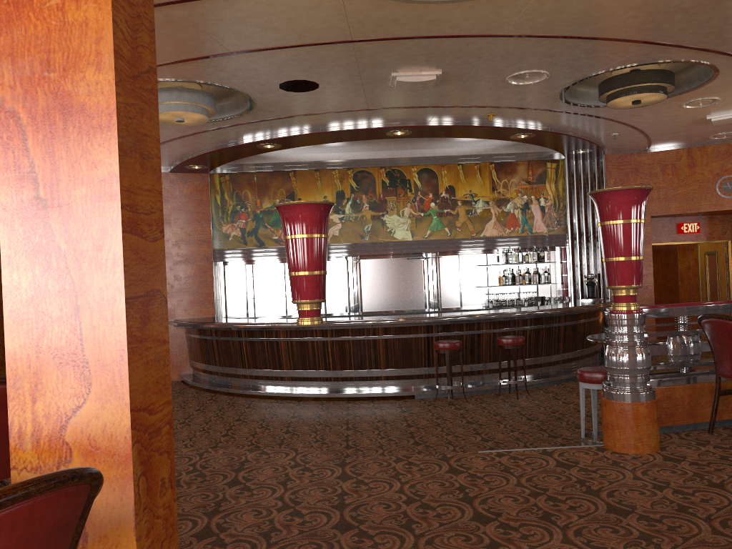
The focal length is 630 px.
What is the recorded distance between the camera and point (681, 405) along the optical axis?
434 cm

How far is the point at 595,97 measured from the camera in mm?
7923

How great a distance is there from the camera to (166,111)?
6.77m

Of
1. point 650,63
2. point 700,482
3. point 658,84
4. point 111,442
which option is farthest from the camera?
point 658,84

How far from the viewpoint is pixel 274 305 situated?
37.1 ft

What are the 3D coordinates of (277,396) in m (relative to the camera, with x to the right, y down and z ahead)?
(-1.28, 1.62, 9.09)

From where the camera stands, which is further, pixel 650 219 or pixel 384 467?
pixel 650 219

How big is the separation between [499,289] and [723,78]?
5223mm

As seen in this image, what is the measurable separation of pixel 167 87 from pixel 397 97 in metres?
2.51

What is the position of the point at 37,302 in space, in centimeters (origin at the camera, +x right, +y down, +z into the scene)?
(-86, 5, 166)

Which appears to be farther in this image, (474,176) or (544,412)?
(474,176)

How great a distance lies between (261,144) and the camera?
8943 mm

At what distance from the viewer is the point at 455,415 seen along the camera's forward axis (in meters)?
7.03

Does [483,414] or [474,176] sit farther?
[474,176]

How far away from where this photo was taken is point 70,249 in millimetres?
1650

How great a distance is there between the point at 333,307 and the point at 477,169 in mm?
3544

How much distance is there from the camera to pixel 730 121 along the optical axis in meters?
8.82

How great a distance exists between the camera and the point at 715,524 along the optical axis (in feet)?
9.01

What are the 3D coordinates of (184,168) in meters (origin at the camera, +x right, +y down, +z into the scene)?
(-2.99, -1.90, 10.46)

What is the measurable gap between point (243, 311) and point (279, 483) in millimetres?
7918

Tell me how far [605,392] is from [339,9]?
3367mm

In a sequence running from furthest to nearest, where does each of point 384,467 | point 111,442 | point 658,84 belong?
point 658,84 > point 384,467 > point 111,442

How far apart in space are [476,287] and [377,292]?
179 centimetres
